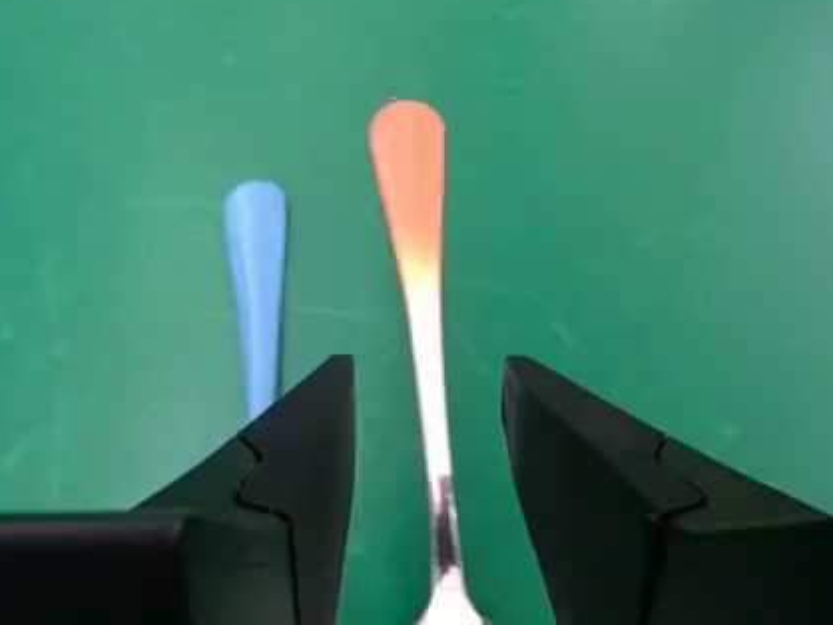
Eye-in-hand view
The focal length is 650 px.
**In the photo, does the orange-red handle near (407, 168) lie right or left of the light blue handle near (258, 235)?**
Right

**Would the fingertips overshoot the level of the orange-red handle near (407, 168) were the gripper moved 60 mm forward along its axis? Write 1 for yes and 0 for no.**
0

